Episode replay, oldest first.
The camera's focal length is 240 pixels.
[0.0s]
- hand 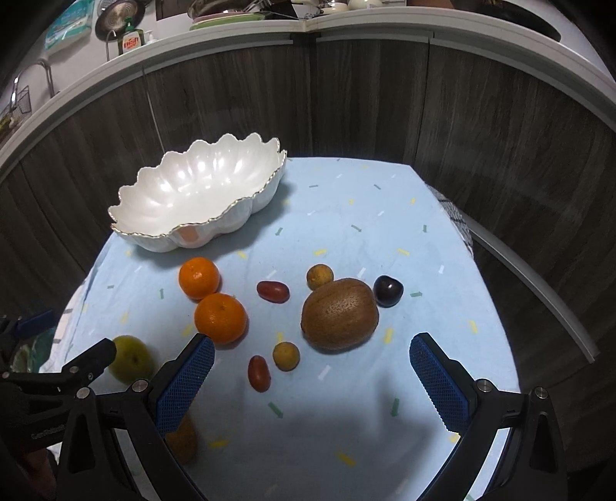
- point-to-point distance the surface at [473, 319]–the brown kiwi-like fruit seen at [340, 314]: 148 mm
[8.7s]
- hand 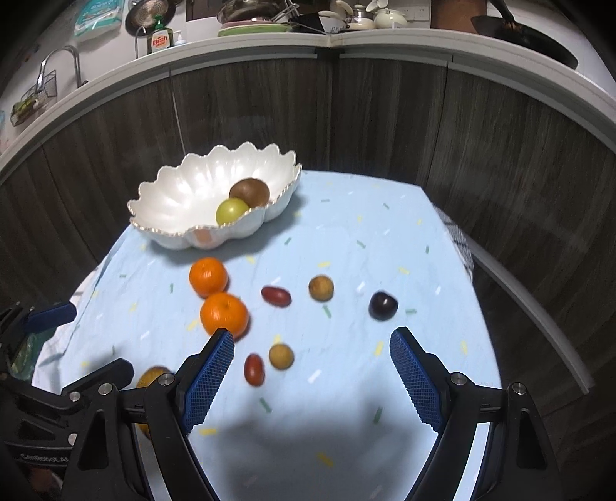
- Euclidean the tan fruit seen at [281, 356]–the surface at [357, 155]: 591 mm
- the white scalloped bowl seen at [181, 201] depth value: 382 mm
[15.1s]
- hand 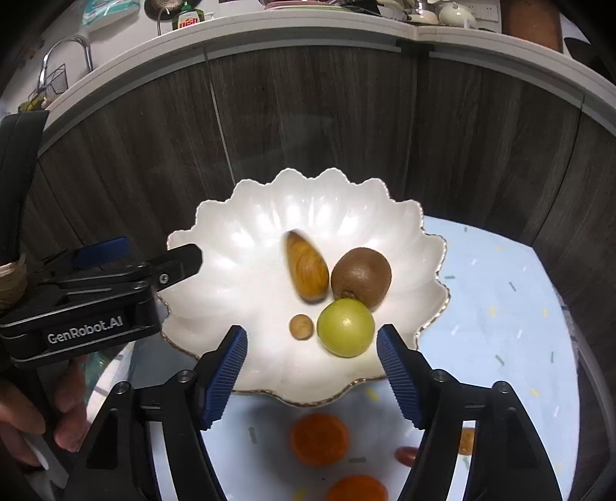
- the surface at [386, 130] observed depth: 470 mm
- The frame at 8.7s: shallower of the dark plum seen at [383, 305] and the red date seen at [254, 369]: the red date
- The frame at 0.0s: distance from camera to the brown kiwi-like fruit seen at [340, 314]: 170 mm
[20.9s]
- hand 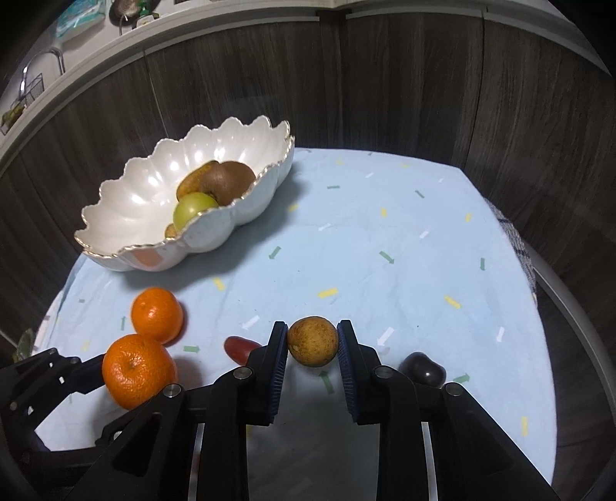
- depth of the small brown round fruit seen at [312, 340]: 105 mm
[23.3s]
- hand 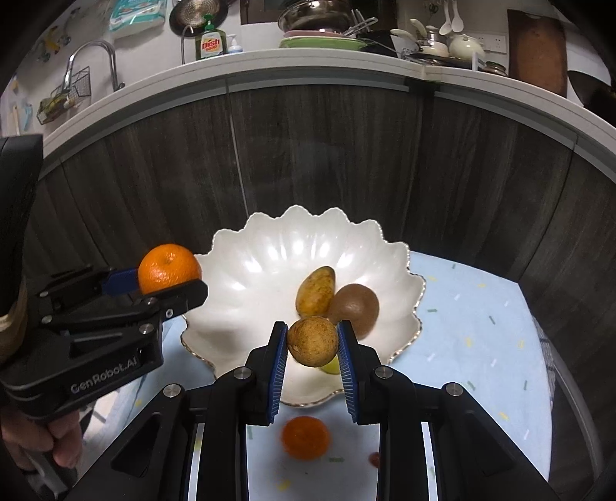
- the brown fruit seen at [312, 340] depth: 104 mm
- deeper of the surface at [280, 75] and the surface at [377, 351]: the surface at [280, 75]
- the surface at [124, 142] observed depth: 300 mm
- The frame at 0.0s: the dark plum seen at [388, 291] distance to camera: 210 mm
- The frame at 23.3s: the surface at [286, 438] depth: 168 mm
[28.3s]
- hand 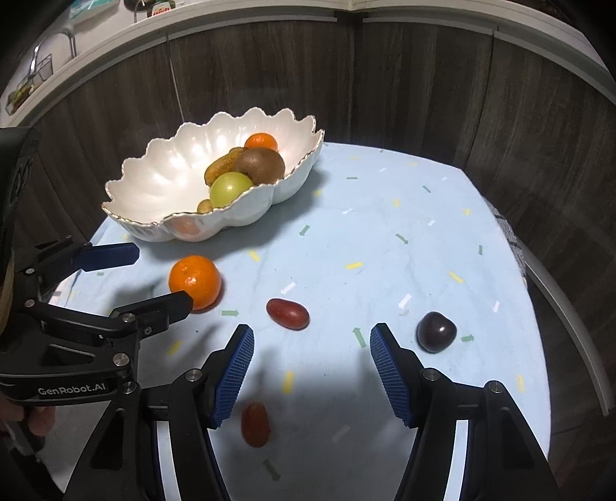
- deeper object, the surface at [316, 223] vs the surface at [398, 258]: the surface at [316, 223]
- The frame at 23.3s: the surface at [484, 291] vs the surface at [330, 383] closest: the surface at [330, 383]
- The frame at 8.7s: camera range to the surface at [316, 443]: 150 mm
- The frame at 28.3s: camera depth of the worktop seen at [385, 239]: 224 mm
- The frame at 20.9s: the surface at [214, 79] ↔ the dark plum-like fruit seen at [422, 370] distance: 582 mm
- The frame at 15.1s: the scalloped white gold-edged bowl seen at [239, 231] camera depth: 295 mm
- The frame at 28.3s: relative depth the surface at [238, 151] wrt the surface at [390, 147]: -235 mm
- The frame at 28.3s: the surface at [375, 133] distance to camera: 528 mm
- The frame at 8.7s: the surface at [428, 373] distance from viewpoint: 73 mm
